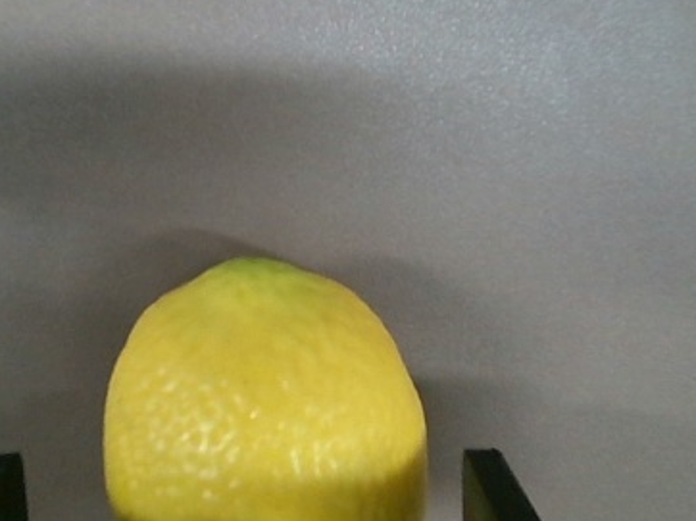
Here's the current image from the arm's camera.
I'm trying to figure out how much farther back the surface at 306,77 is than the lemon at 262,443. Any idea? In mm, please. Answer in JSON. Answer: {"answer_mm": 31}
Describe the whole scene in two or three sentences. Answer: A yellow lemon with a greenish tip sits against a plain grey surface, cut off by the bottom edge of the photo. Dark gripper tips show at the lower left and to the right of the lemon. Soft shadows fall across the surface.
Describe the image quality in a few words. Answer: Grainy and slightly soft.
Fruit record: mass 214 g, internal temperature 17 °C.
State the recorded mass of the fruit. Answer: 214 g
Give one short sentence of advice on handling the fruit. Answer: Grip it gently around its sides so the skin isn't bruised.
